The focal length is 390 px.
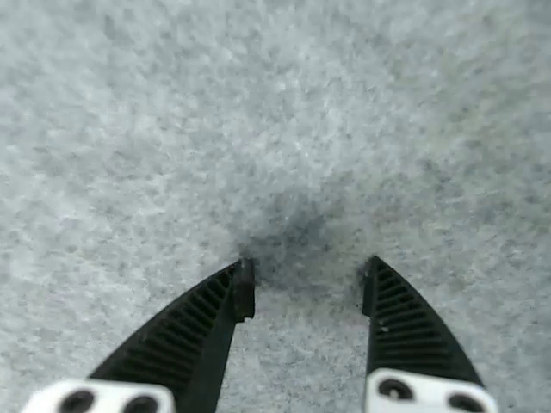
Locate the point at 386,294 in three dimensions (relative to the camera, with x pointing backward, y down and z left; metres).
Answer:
(-0.105, 0.024, -0.032)

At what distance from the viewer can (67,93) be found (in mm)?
100

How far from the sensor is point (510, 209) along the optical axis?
11.3 cm

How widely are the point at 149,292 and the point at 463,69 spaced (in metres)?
0.111

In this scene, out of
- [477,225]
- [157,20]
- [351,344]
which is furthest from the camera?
[351,344]

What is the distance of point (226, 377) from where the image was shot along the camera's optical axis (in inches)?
5.69

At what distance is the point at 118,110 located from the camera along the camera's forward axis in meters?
0.102

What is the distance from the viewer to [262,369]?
0.143 meters

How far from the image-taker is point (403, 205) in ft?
0.371

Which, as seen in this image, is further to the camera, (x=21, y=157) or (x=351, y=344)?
(x=351, y=344)

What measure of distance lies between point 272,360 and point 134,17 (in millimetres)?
116

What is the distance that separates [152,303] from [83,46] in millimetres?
79

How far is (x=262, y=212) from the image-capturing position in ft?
0.376

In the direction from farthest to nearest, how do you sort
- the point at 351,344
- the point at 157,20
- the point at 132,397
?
the point at 351,344 > the point at 157,20 > the point at 132,397

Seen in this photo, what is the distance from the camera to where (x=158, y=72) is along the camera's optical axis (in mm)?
98

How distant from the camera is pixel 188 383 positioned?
7.9cm

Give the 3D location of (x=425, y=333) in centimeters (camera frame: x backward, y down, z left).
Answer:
(-9.0, 3.0, -3.7)

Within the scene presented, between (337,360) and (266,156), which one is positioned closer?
(266,156)

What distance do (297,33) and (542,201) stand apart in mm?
84

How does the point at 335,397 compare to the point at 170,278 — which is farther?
the point at 335,397

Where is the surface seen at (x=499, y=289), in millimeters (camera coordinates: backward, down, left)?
(-125, 28, -75)

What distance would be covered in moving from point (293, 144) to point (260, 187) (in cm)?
1.6
